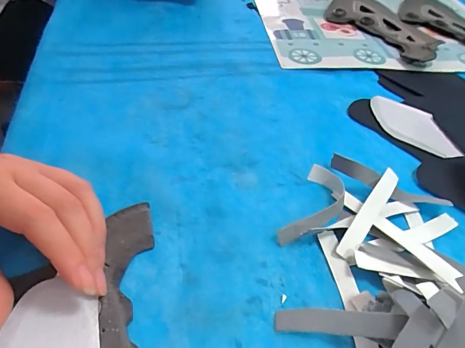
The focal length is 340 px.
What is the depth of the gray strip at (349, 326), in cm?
19.0
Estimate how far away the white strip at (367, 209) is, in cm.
24.6
